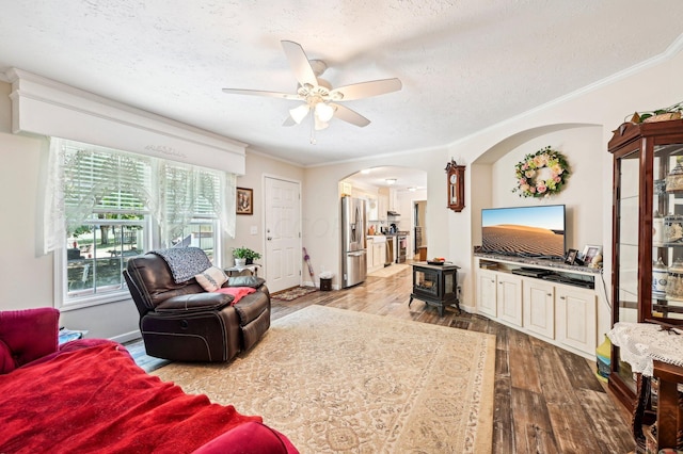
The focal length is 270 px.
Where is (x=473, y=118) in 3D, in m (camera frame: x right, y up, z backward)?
(1.50, 1.24, -3.11)

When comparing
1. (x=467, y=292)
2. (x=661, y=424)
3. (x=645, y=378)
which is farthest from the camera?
(x=467, y=292)

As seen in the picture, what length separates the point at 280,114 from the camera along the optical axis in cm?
295

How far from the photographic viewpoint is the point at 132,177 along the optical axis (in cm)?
290

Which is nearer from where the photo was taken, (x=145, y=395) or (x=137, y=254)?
(x=145, y=395)

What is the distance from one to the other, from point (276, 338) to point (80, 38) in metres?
2.85

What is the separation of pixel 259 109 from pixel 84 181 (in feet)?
5.81

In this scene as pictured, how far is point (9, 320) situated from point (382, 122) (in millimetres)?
3329

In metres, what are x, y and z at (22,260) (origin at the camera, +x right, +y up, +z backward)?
(-2.62, -0.28, -2.24)

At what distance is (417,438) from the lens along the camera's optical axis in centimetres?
157

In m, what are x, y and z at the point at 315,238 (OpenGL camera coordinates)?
(-0.52, -0.22, -5.42)

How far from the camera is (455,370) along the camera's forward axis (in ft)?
7.45

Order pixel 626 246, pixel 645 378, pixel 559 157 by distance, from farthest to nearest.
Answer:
pixel 559 157, pixel 626 246, pixel 645 378

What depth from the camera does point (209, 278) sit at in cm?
288

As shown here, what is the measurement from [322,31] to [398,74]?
76cm

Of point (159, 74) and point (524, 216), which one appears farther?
point (524, 216)

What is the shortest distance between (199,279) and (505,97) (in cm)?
353

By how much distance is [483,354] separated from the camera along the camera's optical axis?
2549mm

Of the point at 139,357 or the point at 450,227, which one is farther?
the point at 450,227

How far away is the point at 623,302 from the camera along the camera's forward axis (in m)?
1.97

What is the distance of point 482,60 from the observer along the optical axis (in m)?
2.00

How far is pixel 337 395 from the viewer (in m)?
1.96

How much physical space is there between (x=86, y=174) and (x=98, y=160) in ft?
0.58
